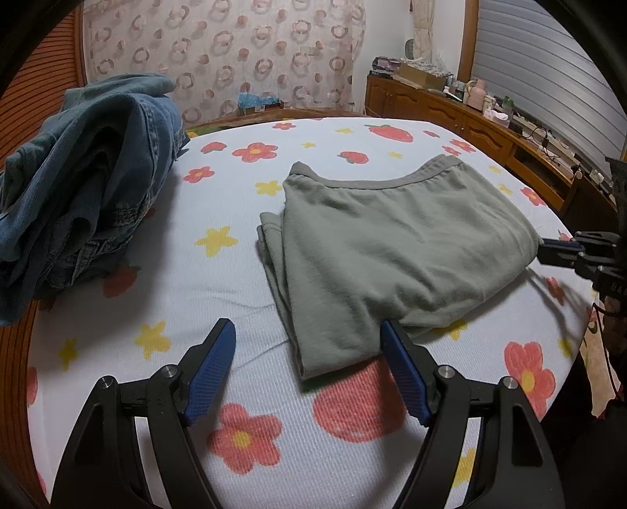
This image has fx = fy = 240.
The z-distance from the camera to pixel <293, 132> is 31.9 cm.
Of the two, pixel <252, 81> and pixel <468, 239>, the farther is pixel <252, 81>.
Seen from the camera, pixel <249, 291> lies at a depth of 14.6 cm.
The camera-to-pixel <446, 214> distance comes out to 16.7 cm.
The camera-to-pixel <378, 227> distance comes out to 15.9 cm.
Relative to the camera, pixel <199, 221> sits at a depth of 18.8 cm.
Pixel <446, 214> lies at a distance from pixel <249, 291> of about 15.7 cm.
